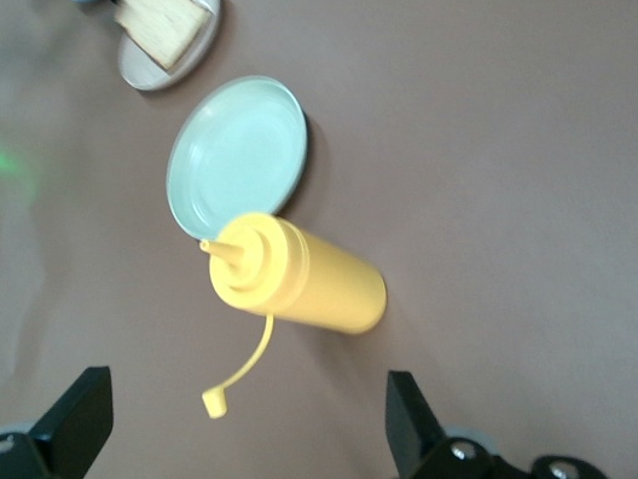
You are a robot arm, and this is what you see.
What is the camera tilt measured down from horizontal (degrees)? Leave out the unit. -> 56
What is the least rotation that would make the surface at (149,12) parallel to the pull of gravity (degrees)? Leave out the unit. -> 78
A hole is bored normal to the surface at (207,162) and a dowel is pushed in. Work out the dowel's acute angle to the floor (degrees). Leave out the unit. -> 87
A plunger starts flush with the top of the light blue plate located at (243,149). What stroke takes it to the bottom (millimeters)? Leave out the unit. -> 16
